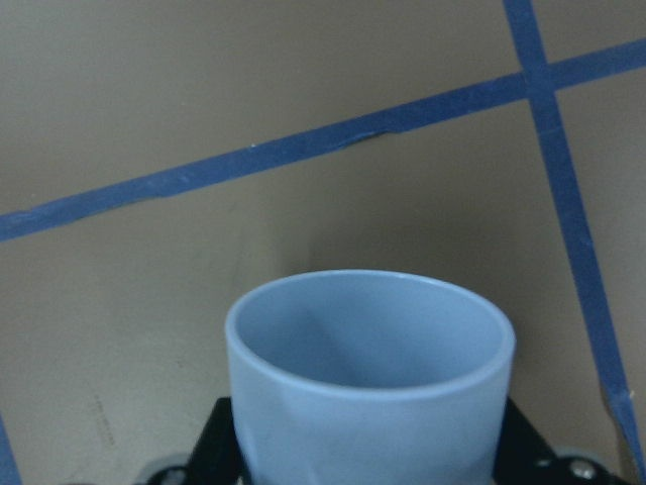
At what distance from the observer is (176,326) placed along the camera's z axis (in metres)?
0.180

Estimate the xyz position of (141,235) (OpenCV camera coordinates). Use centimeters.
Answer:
(-6.9, -0.3, 17.8)

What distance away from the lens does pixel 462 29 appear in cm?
17.0

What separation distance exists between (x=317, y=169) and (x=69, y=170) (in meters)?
0.094

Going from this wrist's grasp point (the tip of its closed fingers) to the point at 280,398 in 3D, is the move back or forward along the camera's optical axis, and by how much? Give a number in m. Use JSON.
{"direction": "back", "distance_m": 0.052}

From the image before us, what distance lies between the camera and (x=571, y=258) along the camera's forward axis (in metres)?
0.174

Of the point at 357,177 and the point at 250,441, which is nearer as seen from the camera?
the point at 250,441

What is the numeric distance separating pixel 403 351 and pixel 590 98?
114mm

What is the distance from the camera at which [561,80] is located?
17.0 cm

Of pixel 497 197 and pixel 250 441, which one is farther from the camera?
pixel 497 197

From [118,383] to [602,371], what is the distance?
0.607 ft

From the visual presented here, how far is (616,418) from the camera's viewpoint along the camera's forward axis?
17.7 centimetres

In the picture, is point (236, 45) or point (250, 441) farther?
point (236, 45)

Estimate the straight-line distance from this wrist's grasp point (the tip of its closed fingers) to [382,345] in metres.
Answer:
0.024

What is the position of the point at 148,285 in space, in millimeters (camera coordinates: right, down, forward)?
(-67, 16, 179)

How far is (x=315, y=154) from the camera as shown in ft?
0.571

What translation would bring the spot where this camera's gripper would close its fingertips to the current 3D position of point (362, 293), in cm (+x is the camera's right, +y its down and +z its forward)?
(0.1, -4.1, 0.1)

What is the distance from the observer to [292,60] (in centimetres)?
17.2

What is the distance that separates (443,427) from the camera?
0.107 meters

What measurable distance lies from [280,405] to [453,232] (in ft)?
0.319

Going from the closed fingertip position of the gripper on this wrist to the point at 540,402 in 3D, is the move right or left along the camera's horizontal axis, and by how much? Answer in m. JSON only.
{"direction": "right", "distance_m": 0.070}

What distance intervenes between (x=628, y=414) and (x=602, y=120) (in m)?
0.111

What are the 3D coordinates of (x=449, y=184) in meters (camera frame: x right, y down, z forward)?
(0.046, -0.022, 0.173)

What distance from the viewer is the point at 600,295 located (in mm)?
174

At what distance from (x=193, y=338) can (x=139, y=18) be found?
12.1cm
